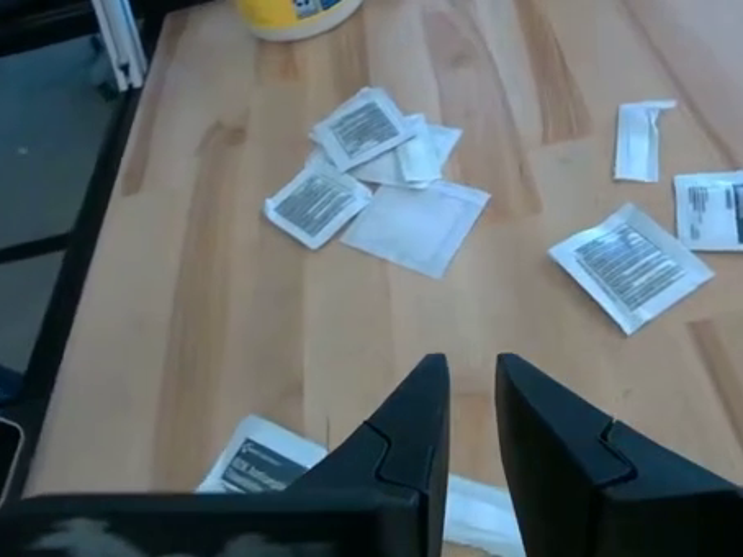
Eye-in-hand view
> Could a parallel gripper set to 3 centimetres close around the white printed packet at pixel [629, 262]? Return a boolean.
False
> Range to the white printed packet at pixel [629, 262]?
I'd say 25.4 centimetres.
